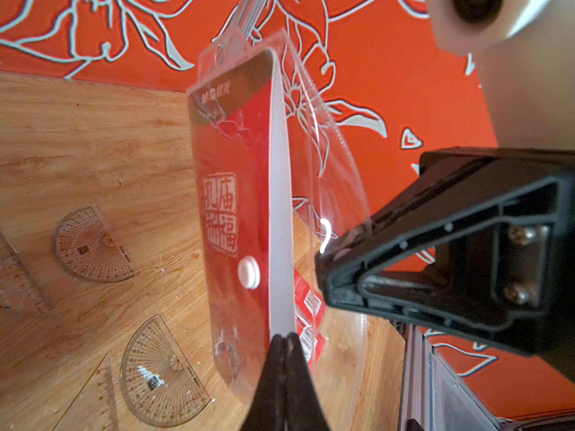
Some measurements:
Compute the x-y correction (end-effector frame, no approach) needed to point the gripper at the white snap button near 248,272. A rough figure will do. -> 2 cm to the left / 2 cm up
how far forward must the claw go to be level with the white snap button near 248,272
A rough figure will do. -> roughly 2 cm
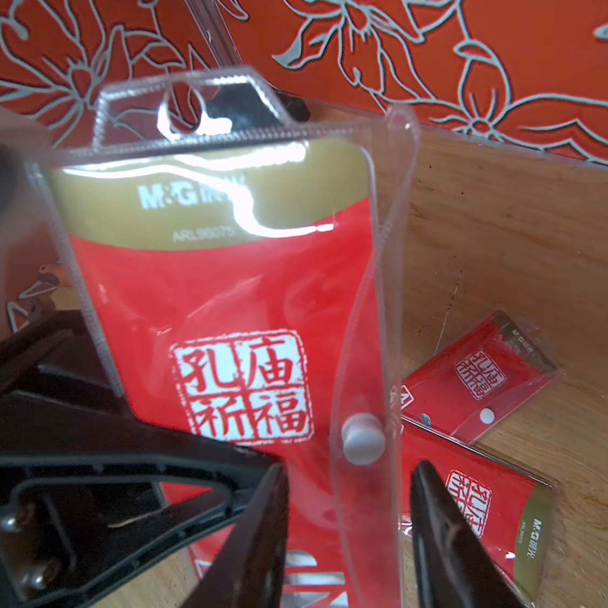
how far forward must the claw go to be level with the white snap button near 363,436
A rough figure will do. -> roughly 1 cm
